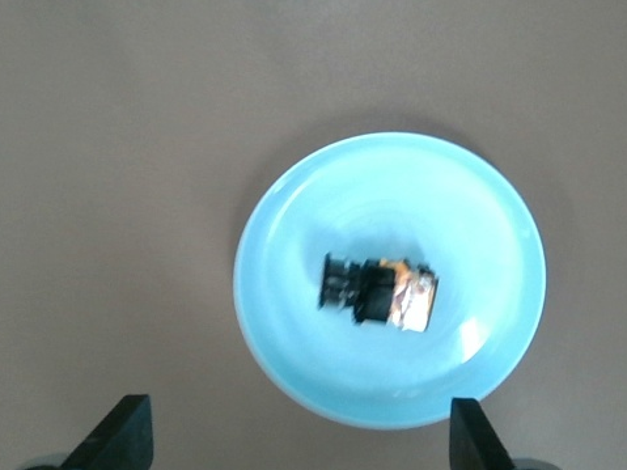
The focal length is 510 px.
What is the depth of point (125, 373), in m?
0.345
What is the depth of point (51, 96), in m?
0.308
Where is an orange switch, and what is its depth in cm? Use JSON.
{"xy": [381, 292], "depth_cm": 29.9}
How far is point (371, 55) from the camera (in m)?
0.300
